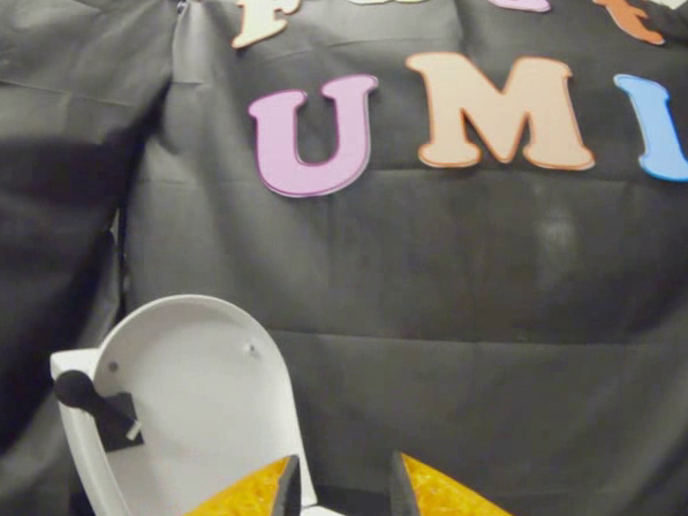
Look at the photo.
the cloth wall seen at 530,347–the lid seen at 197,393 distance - 22.3 inches.
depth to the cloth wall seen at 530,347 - 23.7 inches.
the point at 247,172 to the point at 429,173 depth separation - 5.4 inches.
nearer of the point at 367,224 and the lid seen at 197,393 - The lid seen at 197,393.
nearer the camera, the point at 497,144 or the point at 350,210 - The point at 497,144.
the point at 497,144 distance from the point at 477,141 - 1.5 inches.
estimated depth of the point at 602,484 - 19.7 inches.
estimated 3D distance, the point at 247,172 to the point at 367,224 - 12.5 inches.
